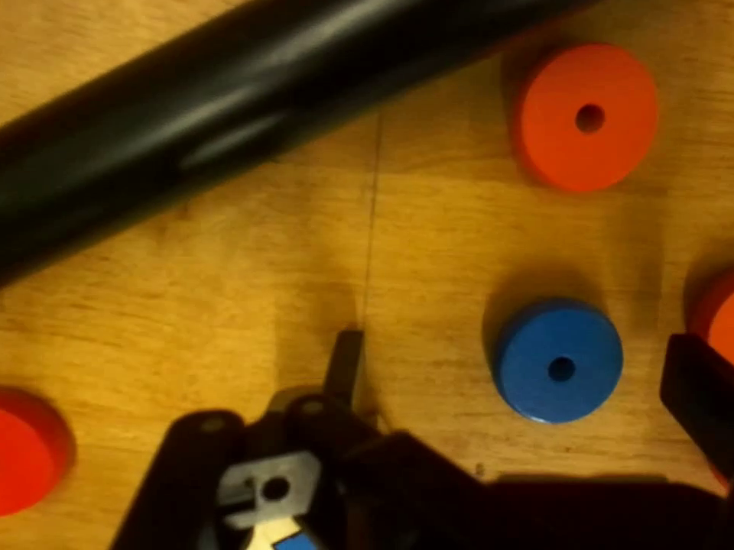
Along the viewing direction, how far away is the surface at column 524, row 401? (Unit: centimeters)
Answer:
About 15.3 cm.
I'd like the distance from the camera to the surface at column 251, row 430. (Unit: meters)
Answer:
0.116 m from the camera.
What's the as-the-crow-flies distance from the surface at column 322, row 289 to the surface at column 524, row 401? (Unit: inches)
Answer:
Looks like 2.5 in.
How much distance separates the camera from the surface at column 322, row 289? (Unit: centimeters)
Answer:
It's about 15.8 cm away.
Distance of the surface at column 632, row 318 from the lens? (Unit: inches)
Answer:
6.3 in, roughly.
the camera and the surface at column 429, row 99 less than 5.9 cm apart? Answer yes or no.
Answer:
No
